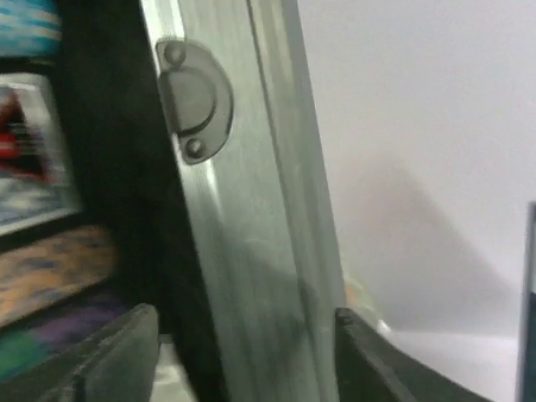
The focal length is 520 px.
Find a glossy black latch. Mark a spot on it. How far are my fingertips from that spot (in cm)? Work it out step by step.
Where the fingertips would meet: pixel (242, 316), depth ~ 14.9 cm
Glossy black latch: pixel (195, 87), depth ~ 16.2 cm
Ahead = object depth - fingertip depth = 16.2 - 14.9 = 1.3 cm
Right of the fingertips ~ -1.5 cm
Down from the fingertips ~ -7.0 cm
Total distance = sqrt(ahead**2 + right**2 + down**2) = sqrt(1.3**2 + (-1.5)**2 + (-7.0)**2) = 7.3 cm
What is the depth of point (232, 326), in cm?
16.8
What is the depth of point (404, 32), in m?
0.417
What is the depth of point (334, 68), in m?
0.470
